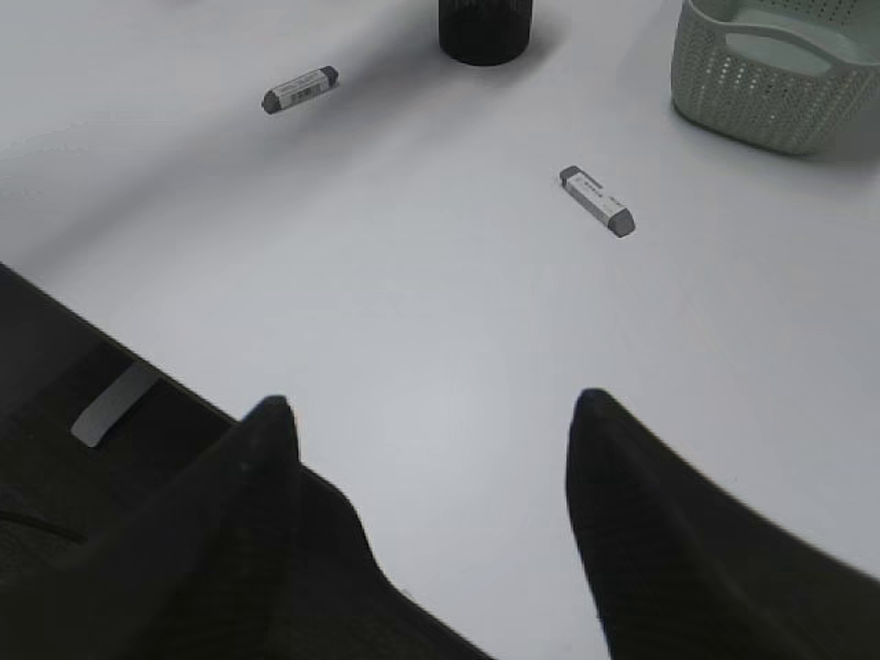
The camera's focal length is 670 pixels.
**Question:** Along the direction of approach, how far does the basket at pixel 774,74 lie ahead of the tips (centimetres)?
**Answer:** 35.8

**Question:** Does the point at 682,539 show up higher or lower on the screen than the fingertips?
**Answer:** lower

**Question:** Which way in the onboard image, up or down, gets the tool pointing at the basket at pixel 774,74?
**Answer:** up

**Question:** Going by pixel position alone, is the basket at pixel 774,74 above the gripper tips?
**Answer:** yes

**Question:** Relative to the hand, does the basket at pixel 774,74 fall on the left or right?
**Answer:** right

